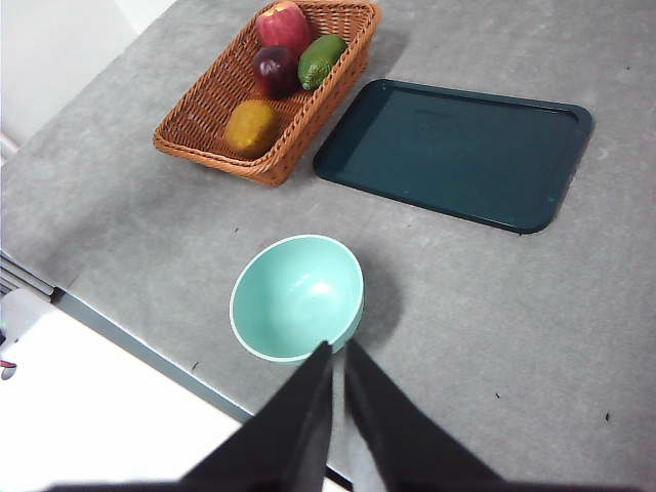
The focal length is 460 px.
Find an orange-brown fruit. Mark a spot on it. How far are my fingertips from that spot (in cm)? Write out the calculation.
Where the fingertips would meet: pixel (339, 355), depth ≈ 12.3 cm
Orange-brown fruit: pixel (251, 125), depth ≈ 53.2 cm
Ahead = object depth − fingertip depth = 53.2 − 12.3 = 40.9 cm
Right of the fingertips ≈ -9.8 cm
Down from the fingertips ≈ -16.7 cm
Straight-line distance = √(ahead² + right² + down²) = √(40.9² + (-9.8)² + (-16.7)²) = 45.3 cm
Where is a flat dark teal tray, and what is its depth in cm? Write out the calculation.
Location: (456, 153)
Opposite edges: (344, 115), (573, 176)
Span in pixels = √((573 − 344)² + (176 − 115)²) = 237 px
Real span ≈ 26.8 cm
Distance = focal length × real span ÷ span in pixels = 460 × 26.8 ÷ 237 = 52.0 cm
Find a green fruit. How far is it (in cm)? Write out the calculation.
Location: (320, 62)
Opposite edges: (300, 83), (336, 35)
Span in pixels = √((336 − 300)² + (83 − 35)²) = 60 px
Real span ≈ 7.4 cm
Distance = focal length × real span ÷ span in pixels = 460 × 7.4 ÷ 60 = 56.7 cm
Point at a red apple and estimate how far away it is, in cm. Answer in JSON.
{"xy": [284, 25], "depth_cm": 59.4}
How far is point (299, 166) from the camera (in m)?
0.553
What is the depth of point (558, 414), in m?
0.337
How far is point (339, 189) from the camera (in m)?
0.516
